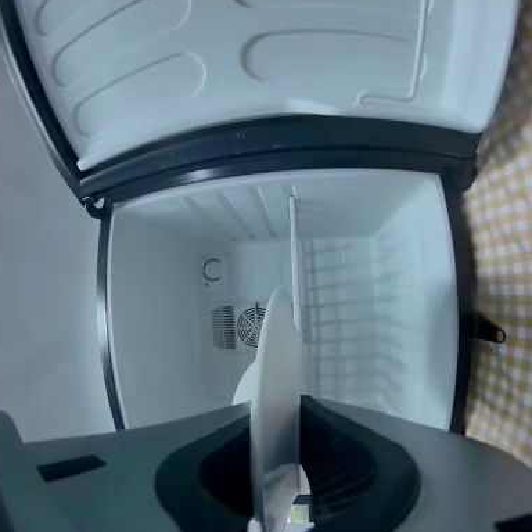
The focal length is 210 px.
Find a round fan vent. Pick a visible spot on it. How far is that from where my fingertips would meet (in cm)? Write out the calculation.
Where the fingertips would meet: pixel (277, 396), depth ~ 10.7 cm
Round fan vent: pixel (250, 322), depth ~ 41.2 cm
Ahead = object depth - fingertip depth = 41.2 - 10.7 = 30.5 cm
Right of the fingertips ~ -7.4 cm
Down from the fingertips ~ -0.4 cm
Distance = sqrt(ahead**2 + right**2 + down**2) = sqrt(30.5**2 + (-7.4)**2 + (-0.4)**2) = 31.4 cm
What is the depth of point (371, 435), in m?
0.063
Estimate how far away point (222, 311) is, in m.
0.420
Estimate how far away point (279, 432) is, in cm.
8.4
